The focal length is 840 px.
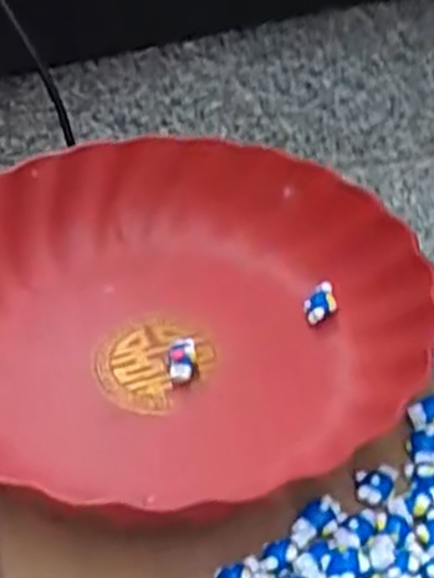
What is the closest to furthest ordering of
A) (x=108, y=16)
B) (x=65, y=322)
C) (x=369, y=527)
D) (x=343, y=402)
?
(x=369, y=527) → (x=343, y=402) → (x=65, y=322) → (x=108, y=16)

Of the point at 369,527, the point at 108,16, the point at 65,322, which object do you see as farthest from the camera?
the point at 108,16

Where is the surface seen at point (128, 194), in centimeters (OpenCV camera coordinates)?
(-5.0, -5.1, 48.7)

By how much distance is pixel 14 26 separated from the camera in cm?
67.1

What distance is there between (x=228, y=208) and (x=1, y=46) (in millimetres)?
300

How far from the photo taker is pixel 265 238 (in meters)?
0.48

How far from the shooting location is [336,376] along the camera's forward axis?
41.2 cm

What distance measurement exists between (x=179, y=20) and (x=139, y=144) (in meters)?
0.27

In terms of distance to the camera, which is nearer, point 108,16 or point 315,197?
point 315,197

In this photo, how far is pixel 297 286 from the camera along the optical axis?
1.488 ft

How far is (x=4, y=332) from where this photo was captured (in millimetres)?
431

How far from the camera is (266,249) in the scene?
47.9 cm

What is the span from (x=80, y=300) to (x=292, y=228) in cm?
12.1

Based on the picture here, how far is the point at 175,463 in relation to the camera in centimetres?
37.5

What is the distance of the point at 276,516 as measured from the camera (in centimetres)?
33.9

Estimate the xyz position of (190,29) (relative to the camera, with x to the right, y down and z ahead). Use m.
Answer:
(-0.023, -0.201, 0.725)

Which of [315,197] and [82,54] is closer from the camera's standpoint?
[315,197]

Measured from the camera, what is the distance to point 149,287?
470 millimetres

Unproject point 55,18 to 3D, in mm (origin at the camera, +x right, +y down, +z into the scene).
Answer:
(-122, -198, 675)

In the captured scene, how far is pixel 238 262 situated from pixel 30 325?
11.8cm

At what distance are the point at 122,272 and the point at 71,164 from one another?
64 millimetres
